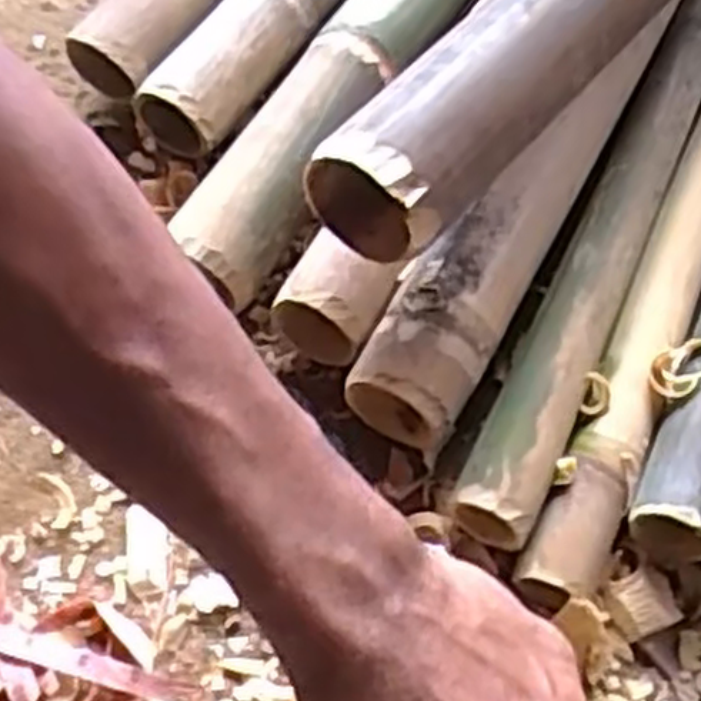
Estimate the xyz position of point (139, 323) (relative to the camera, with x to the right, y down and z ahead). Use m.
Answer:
(-0.062, -0.008, 0.318)

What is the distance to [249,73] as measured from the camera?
1.922 feet

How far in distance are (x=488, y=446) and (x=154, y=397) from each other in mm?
203

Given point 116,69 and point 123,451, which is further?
point 116,69

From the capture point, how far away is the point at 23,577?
0.52 meters

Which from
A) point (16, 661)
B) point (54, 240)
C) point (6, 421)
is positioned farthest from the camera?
point (6, 421)

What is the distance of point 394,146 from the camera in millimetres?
438

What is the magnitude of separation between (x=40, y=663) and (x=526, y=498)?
222mm

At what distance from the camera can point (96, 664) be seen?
490mm

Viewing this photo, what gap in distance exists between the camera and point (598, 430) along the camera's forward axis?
50.3 centimetres

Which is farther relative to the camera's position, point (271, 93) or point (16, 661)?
point (271, 93)

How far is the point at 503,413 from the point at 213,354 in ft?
0.66

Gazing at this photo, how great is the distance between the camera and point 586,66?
501 millimetres

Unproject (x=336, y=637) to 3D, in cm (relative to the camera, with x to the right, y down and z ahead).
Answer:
(-0.4, 8.5, 33.3)

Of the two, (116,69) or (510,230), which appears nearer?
(510,230)

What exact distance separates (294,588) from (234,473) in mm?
39

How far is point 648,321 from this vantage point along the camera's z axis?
1.721 feet

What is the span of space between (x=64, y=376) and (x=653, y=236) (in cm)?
33.6

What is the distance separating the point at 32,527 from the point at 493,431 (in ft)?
0.73

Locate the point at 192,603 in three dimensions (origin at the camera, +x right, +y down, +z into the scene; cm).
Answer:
(-7.1, 11.3, 50.7)

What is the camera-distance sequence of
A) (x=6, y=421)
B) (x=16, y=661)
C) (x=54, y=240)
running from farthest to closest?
(x=6, y=421) → (x=16, y=661) → (x=54, y=240)

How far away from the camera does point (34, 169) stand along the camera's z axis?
305 mm

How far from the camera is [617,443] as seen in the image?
0.49 m
